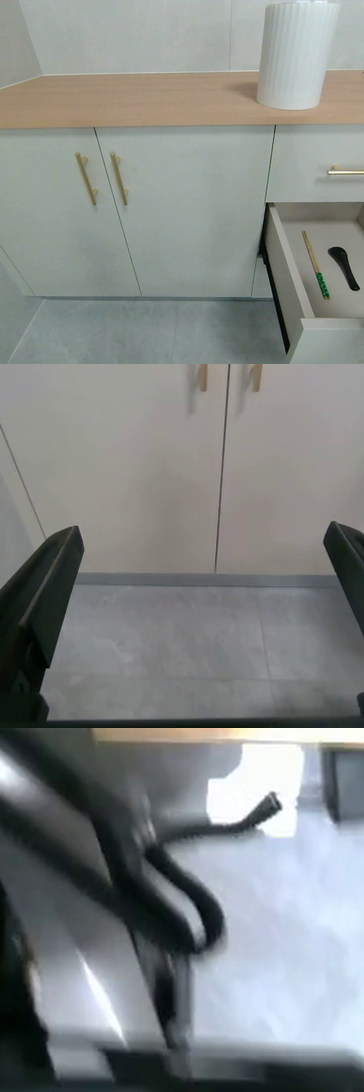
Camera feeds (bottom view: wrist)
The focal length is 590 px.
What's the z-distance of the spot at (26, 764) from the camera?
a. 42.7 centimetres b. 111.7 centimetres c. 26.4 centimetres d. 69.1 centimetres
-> a
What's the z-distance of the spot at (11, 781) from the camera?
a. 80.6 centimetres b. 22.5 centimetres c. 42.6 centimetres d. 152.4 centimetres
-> c
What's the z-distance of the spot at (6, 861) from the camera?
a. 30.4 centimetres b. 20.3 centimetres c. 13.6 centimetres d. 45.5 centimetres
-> d
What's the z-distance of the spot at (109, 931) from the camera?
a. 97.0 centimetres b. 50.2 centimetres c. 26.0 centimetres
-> b
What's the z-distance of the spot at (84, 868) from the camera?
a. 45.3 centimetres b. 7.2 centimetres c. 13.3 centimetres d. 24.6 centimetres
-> a
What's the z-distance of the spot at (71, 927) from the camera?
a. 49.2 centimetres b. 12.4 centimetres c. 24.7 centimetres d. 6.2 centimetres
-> a
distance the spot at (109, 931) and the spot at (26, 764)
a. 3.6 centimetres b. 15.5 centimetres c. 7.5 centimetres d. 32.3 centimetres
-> b
